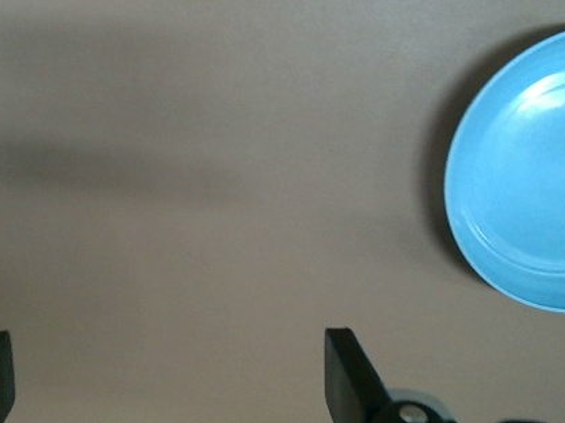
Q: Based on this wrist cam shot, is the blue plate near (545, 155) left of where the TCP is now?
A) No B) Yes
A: A)
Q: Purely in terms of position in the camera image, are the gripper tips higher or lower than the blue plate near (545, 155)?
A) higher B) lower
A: B)
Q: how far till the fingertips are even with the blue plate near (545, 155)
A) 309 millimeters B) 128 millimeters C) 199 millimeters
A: C)
